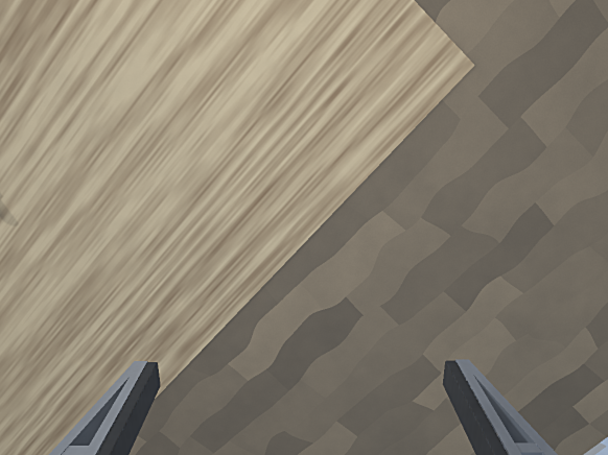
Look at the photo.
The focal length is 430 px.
At what distance from the camera does the spot at (407, 243) appear?
Answer:
Approx. 34.2 centimeters
From this vantage point, how far off is the spot at (404, 88)?
Answer:
Approx. 30.3 centimeters
So how far away from us is the spot at (413, 143) in this picture?
Answer:
Approx. 31.6 centimeters
Give the 3D distance separating the spot at (352, 188) and the spot at (404, 88).
Answer:
Approx. 8.0 centimeters
What's the as-the-crow-flies distance from the spot at (407, 243) to the spot at (413, 143)?
Answer:
Approx. 7.9 centimeters
